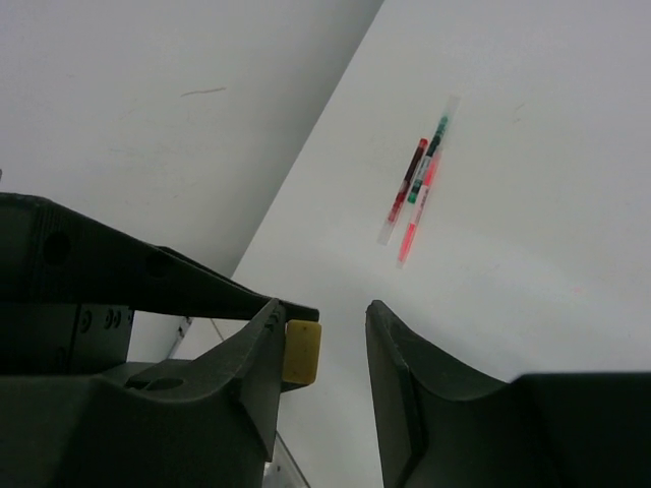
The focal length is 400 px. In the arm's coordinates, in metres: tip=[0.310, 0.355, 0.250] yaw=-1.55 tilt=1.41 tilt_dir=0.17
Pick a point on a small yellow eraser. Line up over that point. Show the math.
Small yellow eraser: at (301, 334)
Spot straight below the gripper: (325, 309)
Error right in the image ≈ -0.008 m
Error up in the image ≈ -0.009 m
Image right, in the arm's axes = (cos(yaw), sin(yaw)) = (cos(-1.55), sin(-1.55)) = (0.021, -1.000)
Image up, in the arm's axes = (-sin(yaw), cos(yaw)) = (1.000, 0.021)
Move = error right × image right + error up × image up = -0.008 × (0.021, -1.000) + (-0.009) × (1.000, 0.021) = (-0.009, 0.008) m
New position = tip + move = (0.310, 0.355) + (-0.009, 0.008) = (0.301, 0.363) m
Length of the move = √((-0.009)² + 0.008²) = 0.012 m
Lined up before the move (within 0.02 m)? 0.012 < 0.02, so yes
